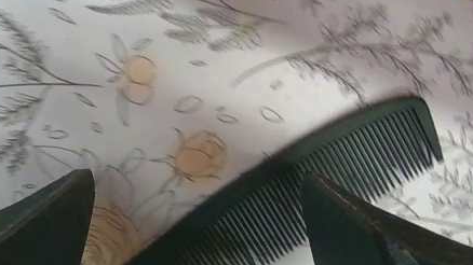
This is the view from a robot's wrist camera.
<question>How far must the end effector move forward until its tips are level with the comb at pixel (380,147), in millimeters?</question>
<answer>Approximately 18 mm.</answer>
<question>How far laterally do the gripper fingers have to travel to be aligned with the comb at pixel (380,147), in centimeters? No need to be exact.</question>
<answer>7 cm to the right.</answer>
